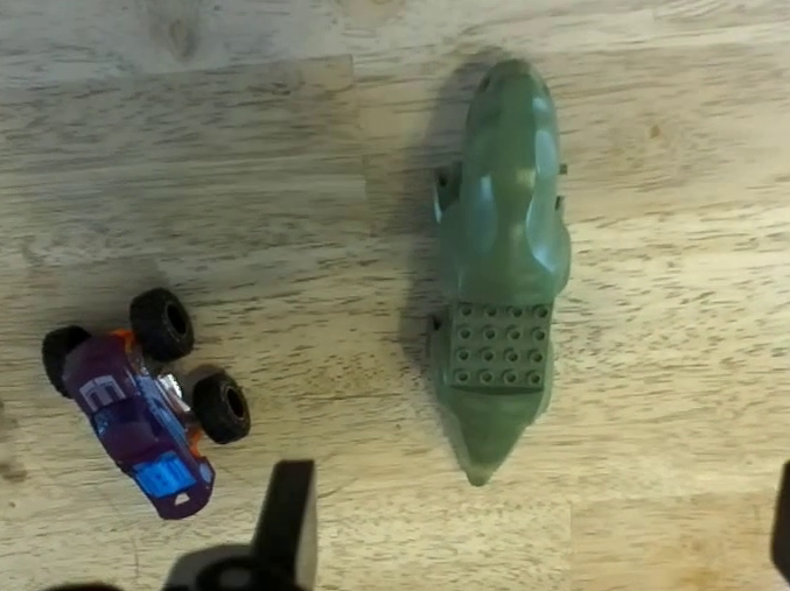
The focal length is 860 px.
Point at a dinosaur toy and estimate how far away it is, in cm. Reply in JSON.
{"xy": [505, 229], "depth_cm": 25.4}
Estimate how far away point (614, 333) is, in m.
0.331
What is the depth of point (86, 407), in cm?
30.4
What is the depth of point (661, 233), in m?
0.309
